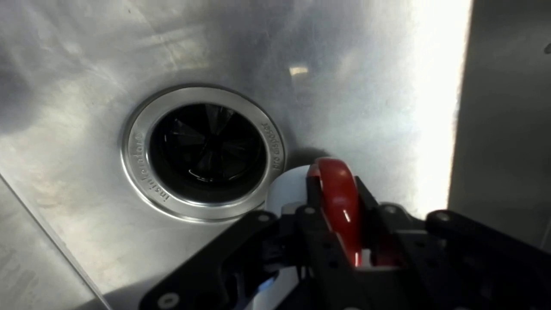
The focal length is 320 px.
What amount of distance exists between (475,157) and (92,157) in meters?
0.28

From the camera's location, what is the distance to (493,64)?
0.672ft

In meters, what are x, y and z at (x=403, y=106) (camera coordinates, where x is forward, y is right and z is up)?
(0.217, 0.087, 0.035)

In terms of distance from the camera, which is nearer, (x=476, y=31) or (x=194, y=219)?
(x=476, y=31)

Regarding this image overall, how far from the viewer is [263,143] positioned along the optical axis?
9.85 inches

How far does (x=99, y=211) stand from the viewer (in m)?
0.25

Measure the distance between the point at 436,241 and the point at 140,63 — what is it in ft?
0.60

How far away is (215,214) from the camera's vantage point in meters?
0.26

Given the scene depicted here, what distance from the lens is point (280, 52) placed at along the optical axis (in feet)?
0.64

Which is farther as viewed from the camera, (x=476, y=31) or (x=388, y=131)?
(x=388, y=131)

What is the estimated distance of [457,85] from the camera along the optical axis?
21.1 centimetres

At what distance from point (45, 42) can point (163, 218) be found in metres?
0.14

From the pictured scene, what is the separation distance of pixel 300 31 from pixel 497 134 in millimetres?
165

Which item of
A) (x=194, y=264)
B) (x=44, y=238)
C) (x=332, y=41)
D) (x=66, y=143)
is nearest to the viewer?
(x=194, y=264)

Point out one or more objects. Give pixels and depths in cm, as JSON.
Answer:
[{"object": "drain", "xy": [210, 155], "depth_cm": 26.3}]

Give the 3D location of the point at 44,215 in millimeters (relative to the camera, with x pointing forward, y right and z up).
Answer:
(242, -178, -45)

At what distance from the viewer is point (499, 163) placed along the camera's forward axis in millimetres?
246

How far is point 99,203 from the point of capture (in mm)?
244
